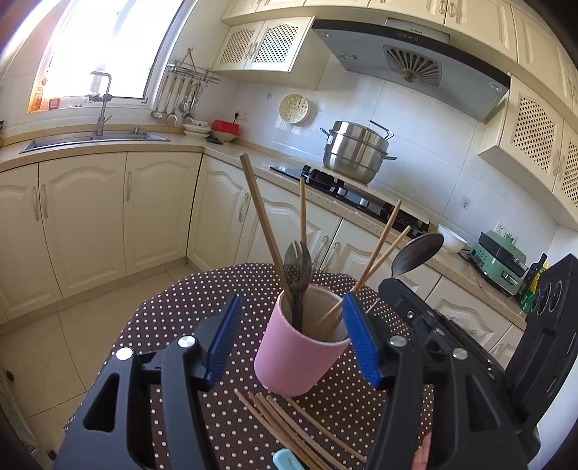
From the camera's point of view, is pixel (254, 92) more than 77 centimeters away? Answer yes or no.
yes
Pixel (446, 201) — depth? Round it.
99 centimeters
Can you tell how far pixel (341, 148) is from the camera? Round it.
89 centimeters
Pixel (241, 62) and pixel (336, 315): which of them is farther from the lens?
pixel (241, 62)
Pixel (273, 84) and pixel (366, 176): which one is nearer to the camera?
pixel (366, 176)
